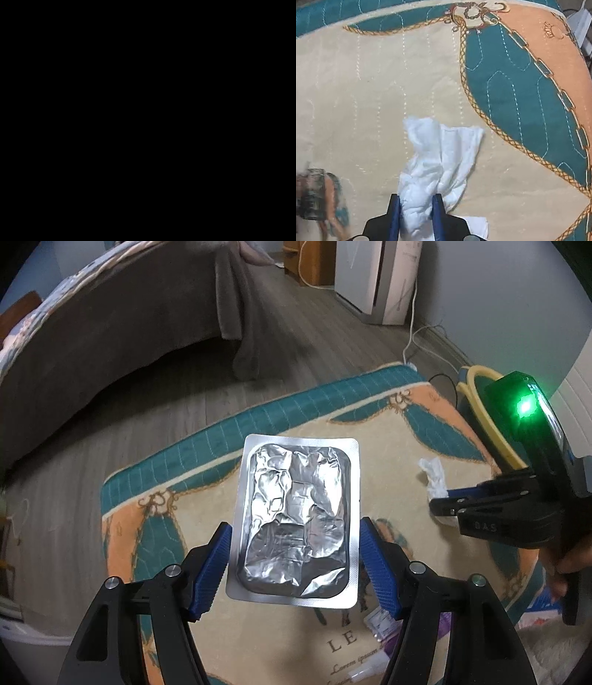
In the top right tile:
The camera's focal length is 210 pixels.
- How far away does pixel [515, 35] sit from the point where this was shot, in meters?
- 0.149 meters.
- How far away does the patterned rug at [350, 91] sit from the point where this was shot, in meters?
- 0.148 meters.
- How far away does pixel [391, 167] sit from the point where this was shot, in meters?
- 0.133 meters.
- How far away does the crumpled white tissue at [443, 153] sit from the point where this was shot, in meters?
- 0.123 meters.
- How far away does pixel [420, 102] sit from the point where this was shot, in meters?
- 0.142 meters.
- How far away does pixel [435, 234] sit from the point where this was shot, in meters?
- 0.092 meters.
